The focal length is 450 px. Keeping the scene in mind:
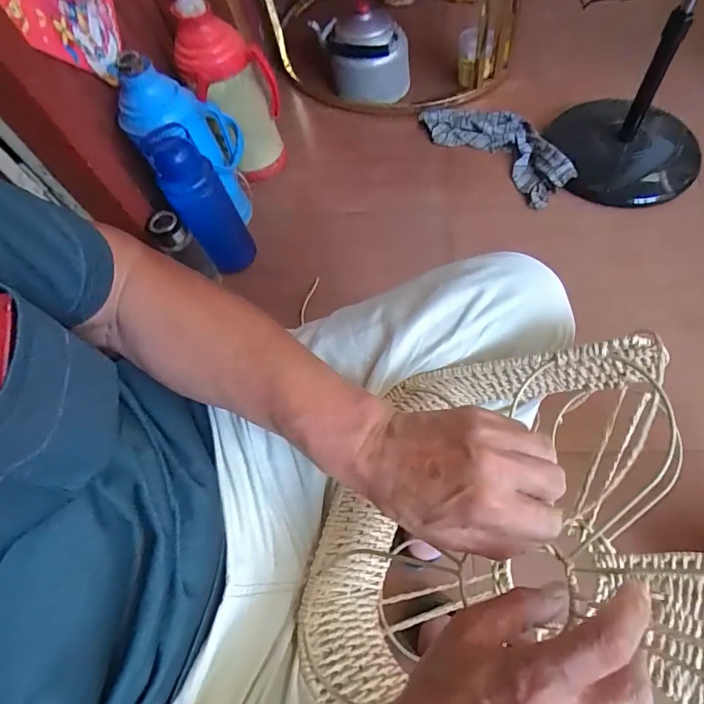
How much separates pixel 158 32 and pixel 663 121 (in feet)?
3.830

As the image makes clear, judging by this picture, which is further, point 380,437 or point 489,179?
point 489,179

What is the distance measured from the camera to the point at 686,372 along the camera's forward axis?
763 mm

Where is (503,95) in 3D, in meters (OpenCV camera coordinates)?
(0.445, -0.738, 1.243)

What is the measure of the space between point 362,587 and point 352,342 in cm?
24.5

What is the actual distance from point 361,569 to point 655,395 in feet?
1.017

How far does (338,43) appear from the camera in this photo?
113.3 centimetres

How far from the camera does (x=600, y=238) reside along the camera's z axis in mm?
933

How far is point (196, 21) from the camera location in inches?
35.33

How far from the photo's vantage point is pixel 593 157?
1078mm

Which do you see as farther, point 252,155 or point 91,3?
point 252,155

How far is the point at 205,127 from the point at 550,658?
3.305 ft

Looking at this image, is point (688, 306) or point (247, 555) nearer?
point (247, 555)

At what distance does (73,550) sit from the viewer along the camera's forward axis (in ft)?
0.931

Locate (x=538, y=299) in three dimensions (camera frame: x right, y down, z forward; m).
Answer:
(0.162, -0.045, 0.368)

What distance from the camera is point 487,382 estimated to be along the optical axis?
40.1cm

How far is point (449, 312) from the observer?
37.3cm

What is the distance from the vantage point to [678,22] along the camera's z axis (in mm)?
792

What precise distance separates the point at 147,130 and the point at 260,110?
26.1 cm

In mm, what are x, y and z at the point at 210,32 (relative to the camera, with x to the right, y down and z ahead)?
(-260, -615, 908)

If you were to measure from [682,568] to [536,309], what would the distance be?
0.789 feet

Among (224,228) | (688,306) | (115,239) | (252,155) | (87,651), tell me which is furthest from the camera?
(252,155)

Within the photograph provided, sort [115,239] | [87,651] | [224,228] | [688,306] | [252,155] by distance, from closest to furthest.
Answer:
1. [87,651]
2. [115,239]
3. [688,306]
4. [224,228]
5. [252,155]
